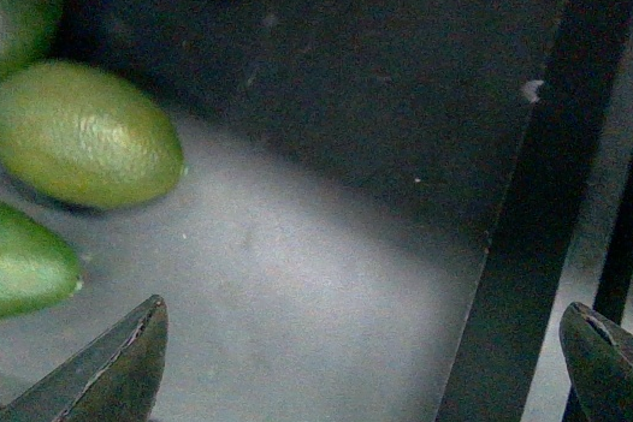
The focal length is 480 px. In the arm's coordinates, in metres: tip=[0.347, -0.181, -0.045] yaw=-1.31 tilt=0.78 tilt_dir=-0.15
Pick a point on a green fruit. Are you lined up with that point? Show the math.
Green fruit: at (4, 266)
Spot straight below the gripper: (218, 301)
Gap right in the image ≈ -0.091 m
Gap up in the image ≈ 0.013 m
Image right, in the arm's axes = (cos(yaw), sin(yaw)) = (cos(-1.31), sin(-1.31)) = (0.258, -0.966)
Image up, in the arm's axes = (-sin(yaw), cos(yaw)) = (0.966, 0.258)
Move = gap right * image right + gap up * image up = -0.091 * (0.258, -0.966) + 0.013 * (0.966, 0.258) = (-0.011, 0.091) m
Goal = tip + move = (0.347, -0.181) + (-0.011, 0.091) = (0.336, -0.090) m
Length of the move = sqrt((-0.011)^2 + 0.091^2) = 0.092 m
Lined up (within 0.02 m)? 0.092 >= 0.02, so no
